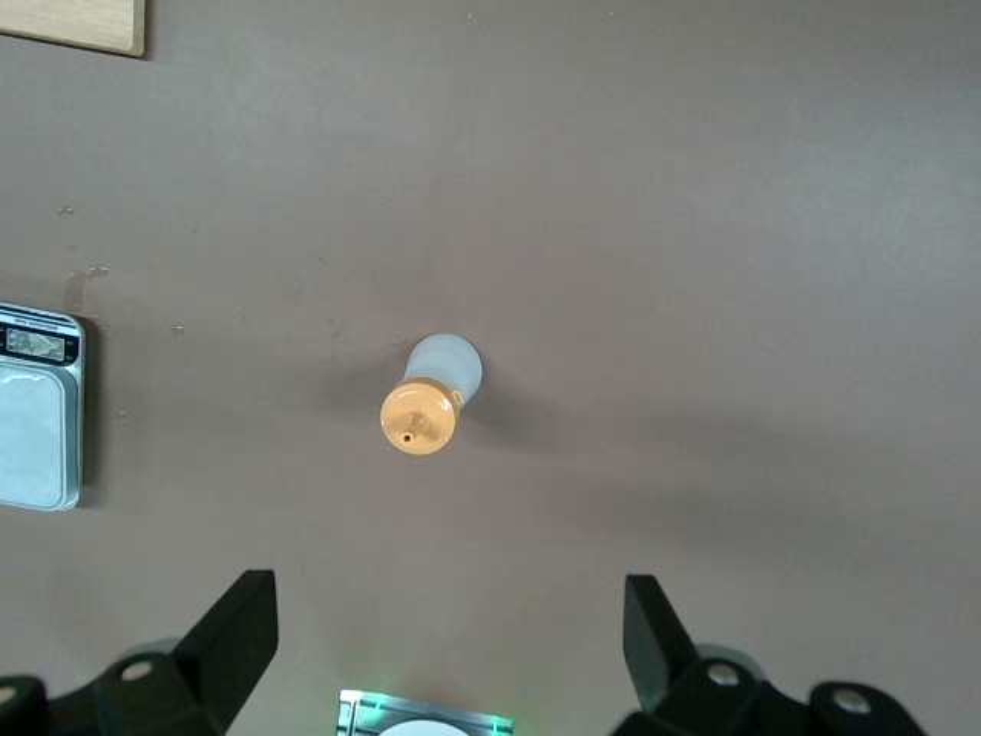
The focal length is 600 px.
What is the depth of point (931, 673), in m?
0.62
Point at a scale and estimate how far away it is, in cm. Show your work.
Location: (42, 344)
Edges: (42, 310), (42, 509)
Size in the image = 509 - 310 = 199 px
Real size ≈ 19.6 cm
Distance from the camera = focal length × real size / size in the image = 600 × 19.6 / 199 = 59.1 cm
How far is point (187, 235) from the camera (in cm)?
54.9
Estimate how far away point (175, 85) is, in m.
0.52
